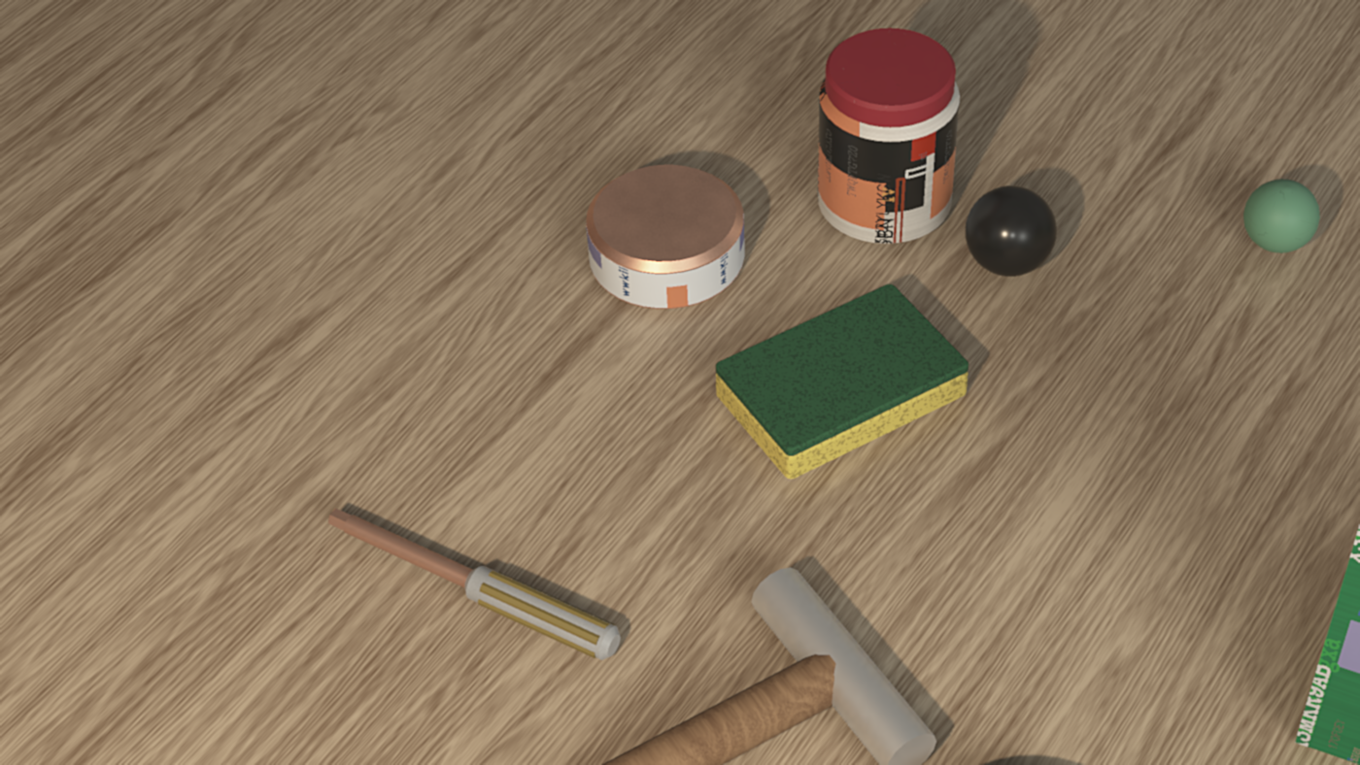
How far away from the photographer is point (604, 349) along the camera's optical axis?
1.18 m

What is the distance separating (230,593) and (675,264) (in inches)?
11.28

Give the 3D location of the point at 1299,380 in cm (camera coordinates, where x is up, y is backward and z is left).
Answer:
(0.1, -115.1, -31.8)

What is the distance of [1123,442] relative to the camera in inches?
44.34

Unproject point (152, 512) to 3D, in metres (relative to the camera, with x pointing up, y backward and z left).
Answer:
(-0.065, -1.116, 0.263)

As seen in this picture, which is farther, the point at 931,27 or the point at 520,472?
the point at 931,27

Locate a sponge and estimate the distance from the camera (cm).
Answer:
[840,380], 112.9 cm

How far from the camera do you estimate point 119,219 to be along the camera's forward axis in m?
1.26

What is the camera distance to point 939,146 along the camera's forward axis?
118.4cm

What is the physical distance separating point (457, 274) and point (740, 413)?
193mm

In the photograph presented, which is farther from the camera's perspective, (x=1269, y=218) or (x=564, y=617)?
(x=1269, y=218)

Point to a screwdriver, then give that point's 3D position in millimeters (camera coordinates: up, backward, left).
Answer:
(496, 591), at (-98, -1053, 86)

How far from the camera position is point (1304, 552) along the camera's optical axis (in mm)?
1075

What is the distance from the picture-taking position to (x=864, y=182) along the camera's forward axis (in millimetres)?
1193

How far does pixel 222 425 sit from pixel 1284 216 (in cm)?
56.7

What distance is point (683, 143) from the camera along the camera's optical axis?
1.29m

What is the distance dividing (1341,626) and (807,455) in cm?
28.2

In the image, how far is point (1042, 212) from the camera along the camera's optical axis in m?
1.18

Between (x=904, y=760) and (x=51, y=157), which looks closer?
(x=904, y=760)
